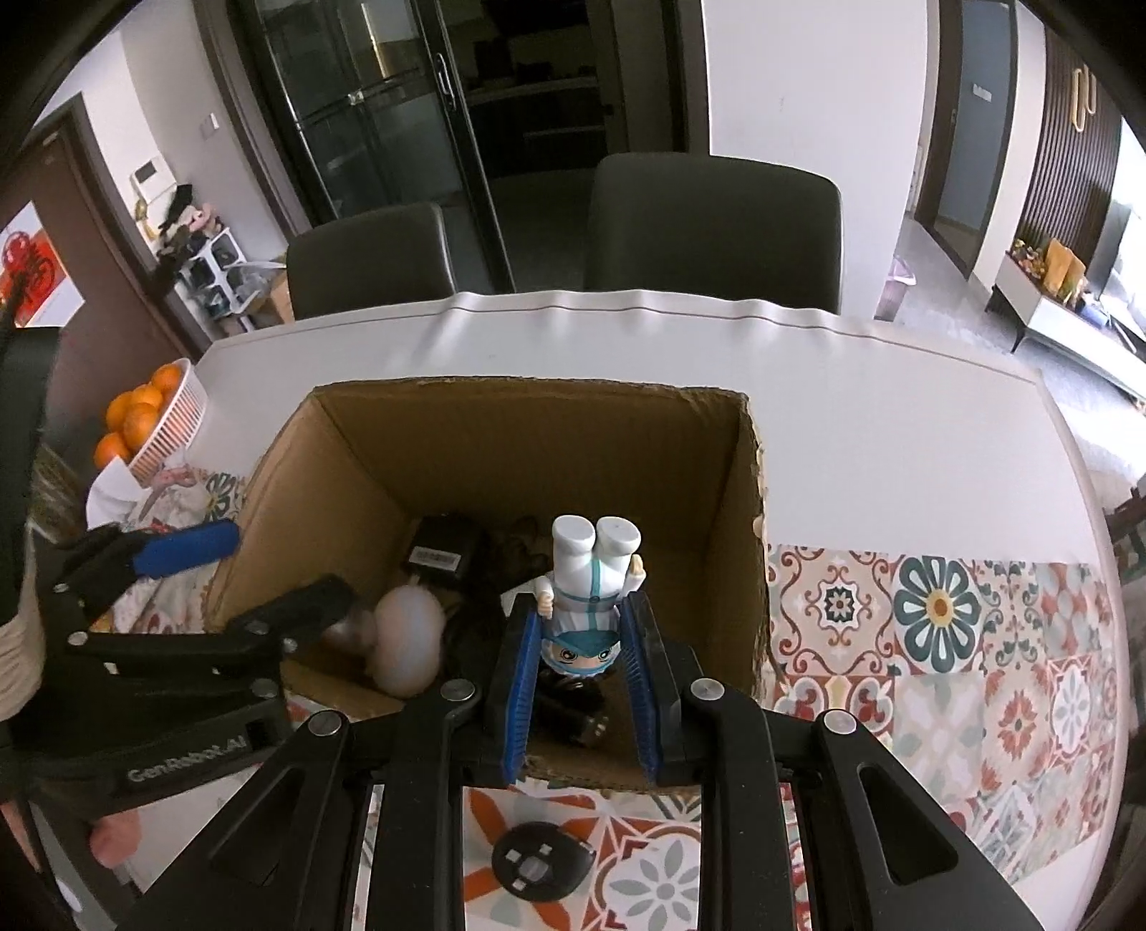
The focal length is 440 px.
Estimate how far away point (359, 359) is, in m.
0.481
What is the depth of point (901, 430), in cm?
32.3
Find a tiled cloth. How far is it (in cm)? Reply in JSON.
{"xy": [869, 628], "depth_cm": 24.6}
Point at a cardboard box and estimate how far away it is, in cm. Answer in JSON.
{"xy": [367, 457], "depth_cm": 26.3}
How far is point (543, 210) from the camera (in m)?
2.267
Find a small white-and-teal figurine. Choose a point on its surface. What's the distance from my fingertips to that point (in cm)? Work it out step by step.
Where the fingertips would meet: pixel (583, 615), depth ≈ 12.9 cm
Small white-and-teal figurine: pixel (599, 567), depth ≈ 11.5 cm
Forward = object depth - fingertip depth = 11.5 - 12.9 = -1.4 cm
Right of the fingertips ≈ 0.4 cm
Down from the fingertips ≈ -1.7 cm
Distance = sqrt(forward^2 + right^2 + down^2) = sqrt((-1.4)^2 + 0.4^2 + (-1.7)^2) = 2.2 cm
